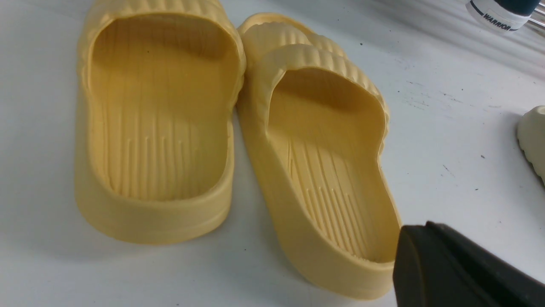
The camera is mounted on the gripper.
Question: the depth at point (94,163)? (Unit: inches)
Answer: 7.1

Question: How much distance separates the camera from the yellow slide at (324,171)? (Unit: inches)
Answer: 10.2

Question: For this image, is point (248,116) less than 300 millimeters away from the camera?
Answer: yes

